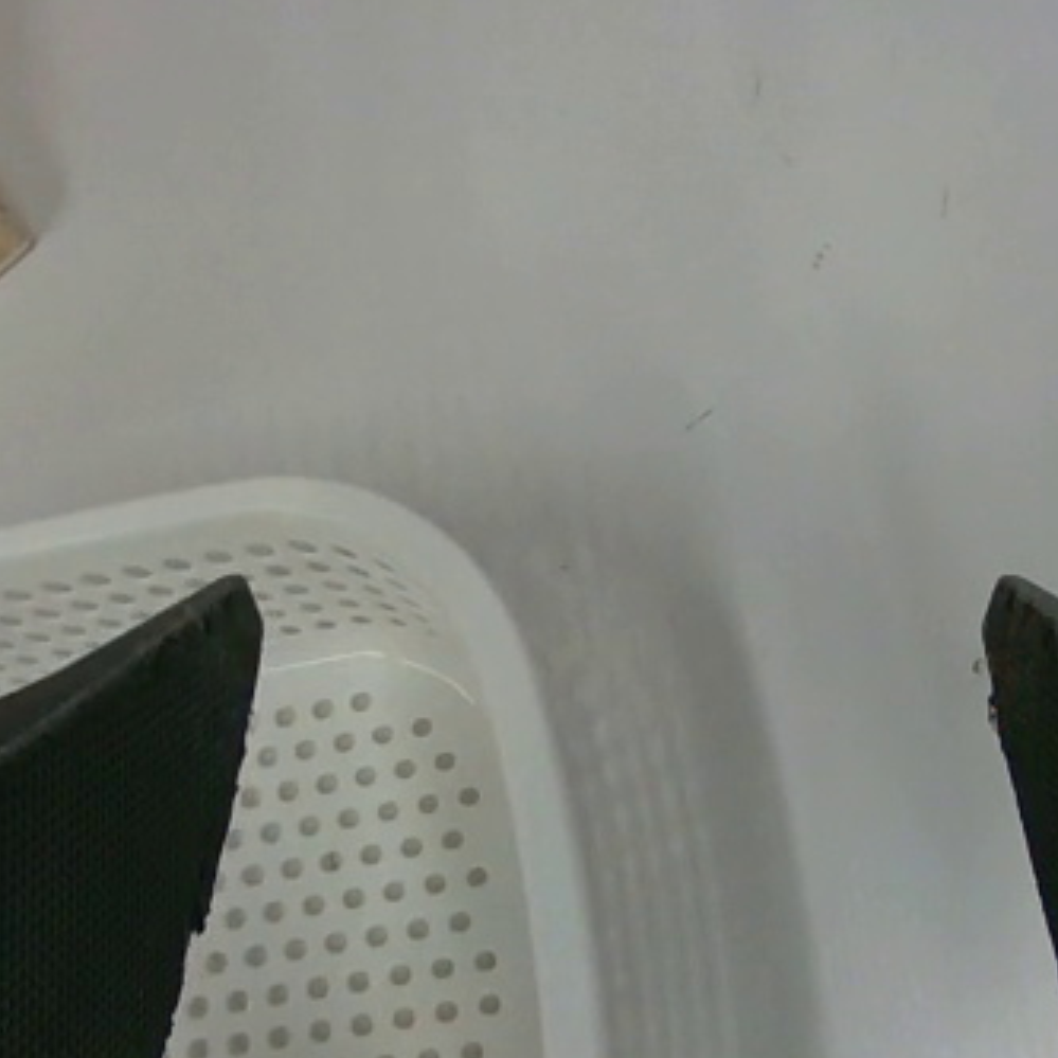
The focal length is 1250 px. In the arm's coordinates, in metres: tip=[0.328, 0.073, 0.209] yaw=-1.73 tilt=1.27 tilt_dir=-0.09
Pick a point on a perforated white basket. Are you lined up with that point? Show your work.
Perforated white basket: pixel (386, 1021)
Going straight down, the gripper lands at: (796, 789)
Offset right in the image ≈ -0.110 m
Offset up in the image ≈ -0.056 m
Image right, in the arm's axes = (cos(yaw), sin(yaw)) = (cos(-1.73), sin(-1.73)) = (-0.159, -0.987)
Image up, in the arm's axes = (-sin(yaw), cos(yaw)) = (0.987, -0.159)
Move = offset right · image right + offset up · image up = -0.110 · (-0.159, -0.987) + (-0.056) · (0.987, -0.159) = (-0.038, 0.117) m
Target = tip + move = (0.328, 0.073) + (-0.038, 0.117) = (0.290, 0.190) m
Distance to move = √((-0.038)² + 0.117²) = 0.123 m
Lined up (within 0.02 m)? 0.123 ≥ 0.02, so no
